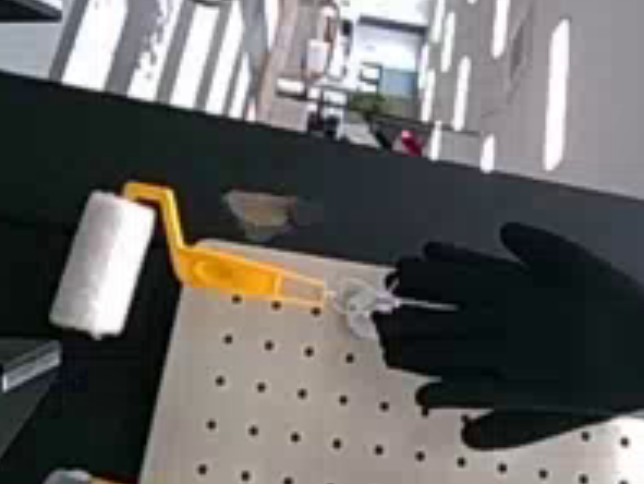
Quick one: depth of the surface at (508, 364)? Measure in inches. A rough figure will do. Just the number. 17
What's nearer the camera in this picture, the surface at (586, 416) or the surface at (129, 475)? surface at (586, 416)
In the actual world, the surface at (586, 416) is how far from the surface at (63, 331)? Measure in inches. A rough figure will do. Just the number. 14
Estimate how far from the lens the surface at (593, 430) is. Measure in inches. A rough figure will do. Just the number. 20
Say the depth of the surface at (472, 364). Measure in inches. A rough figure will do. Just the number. 17
